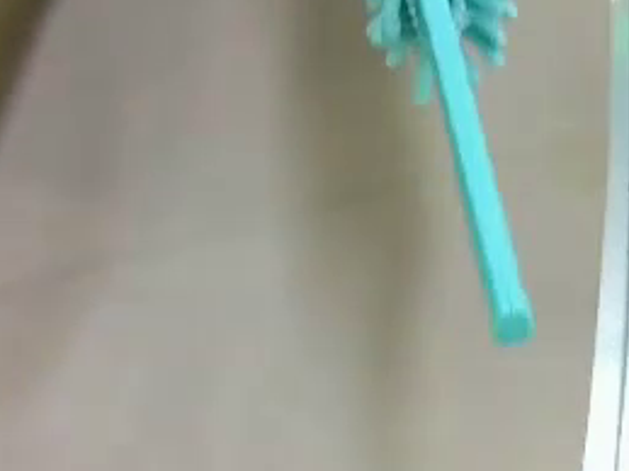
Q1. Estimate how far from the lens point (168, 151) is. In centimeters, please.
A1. 56.3 centimeters

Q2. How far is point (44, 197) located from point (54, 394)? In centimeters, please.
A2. 12.9 centimeters

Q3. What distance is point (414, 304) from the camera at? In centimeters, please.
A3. 53.3 centimeters

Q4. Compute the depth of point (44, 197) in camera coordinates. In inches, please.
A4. 21.4 inches

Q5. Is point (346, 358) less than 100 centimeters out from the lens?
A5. yes

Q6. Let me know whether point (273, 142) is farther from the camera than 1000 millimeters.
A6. no

